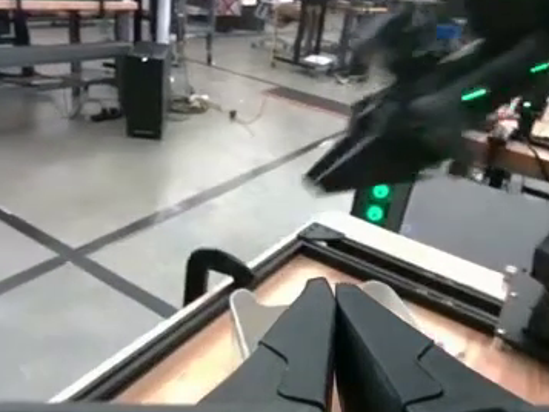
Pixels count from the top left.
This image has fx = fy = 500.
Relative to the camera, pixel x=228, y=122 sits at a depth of 419.2 cm.
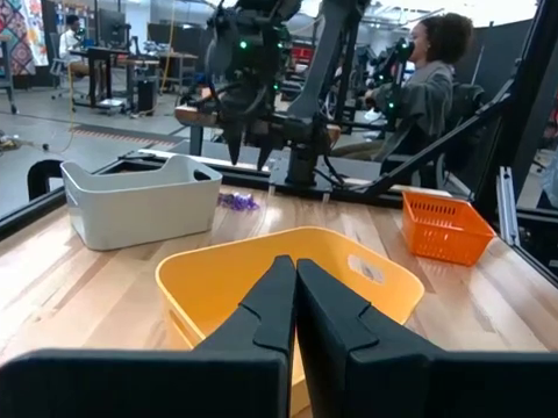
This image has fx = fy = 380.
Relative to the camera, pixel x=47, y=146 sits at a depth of 364.7 cm.
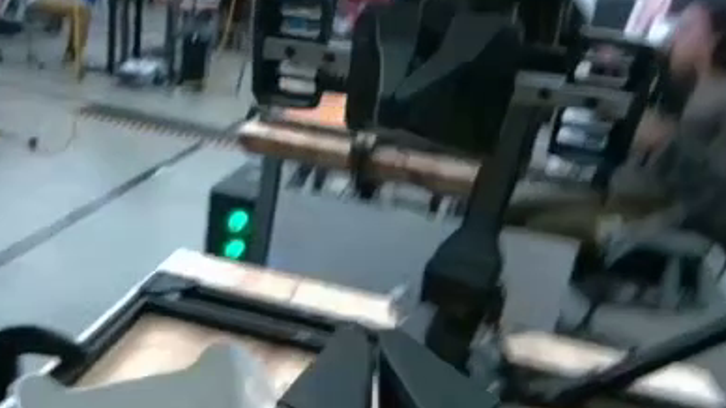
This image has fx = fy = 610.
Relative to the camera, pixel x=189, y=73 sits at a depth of 549.2 cm.
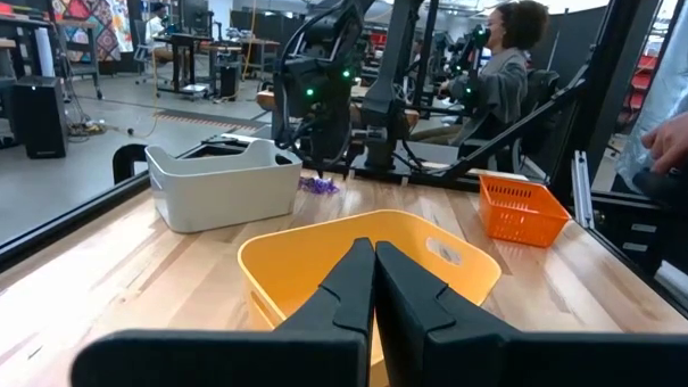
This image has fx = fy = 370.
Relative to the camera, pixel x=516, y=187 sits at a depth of 64.4 cm.
